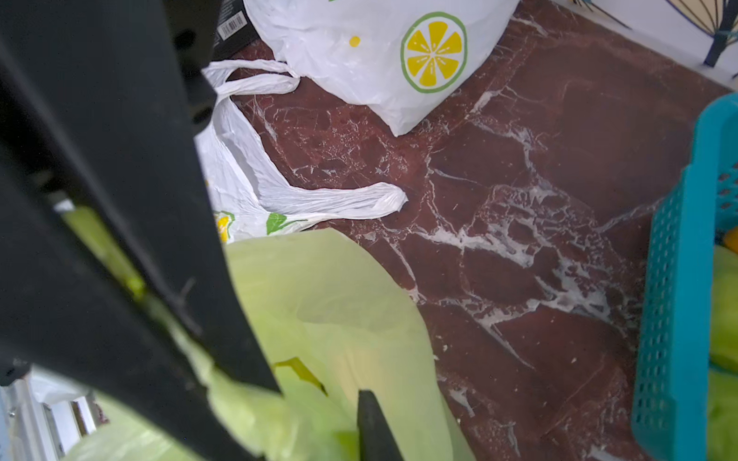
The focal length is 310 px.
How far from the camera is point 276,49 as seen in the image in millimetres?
392

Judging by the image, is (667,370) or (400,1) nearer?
(667,370)

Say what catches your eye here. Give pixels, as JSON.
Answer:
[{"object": "green bag", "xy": [328, 301]}]

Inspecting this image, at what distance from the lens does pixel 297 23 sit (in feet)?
1.15

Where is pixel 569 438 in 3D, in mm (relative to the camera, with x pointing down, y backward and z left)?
(158, -278, -160)

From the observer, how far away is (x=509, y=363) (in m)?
0.30

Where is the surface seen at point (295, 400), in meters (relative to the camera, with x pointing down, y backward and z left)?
(0.045, -0.087, 0.021)

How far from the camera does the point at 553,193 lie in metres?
0.34

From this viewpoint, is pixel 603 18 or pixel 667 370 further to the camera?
pixel 603 18

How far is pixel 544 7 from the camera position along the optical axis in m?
0.42

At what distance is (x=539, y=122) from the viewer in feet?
1.22

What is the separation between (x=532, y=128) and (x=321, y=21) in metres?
0.26

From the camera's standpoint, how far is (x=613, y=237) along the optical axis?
0.33m

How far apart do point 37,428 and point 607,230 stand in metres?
0.62

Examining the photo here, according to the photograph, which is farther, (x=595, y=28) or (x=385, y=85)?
(x=595, y=28)

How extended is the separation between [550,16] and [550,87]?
10.2 cm

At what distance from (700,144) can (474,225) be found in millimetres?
161

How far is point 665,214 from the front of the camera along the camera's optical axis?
0.29 meters
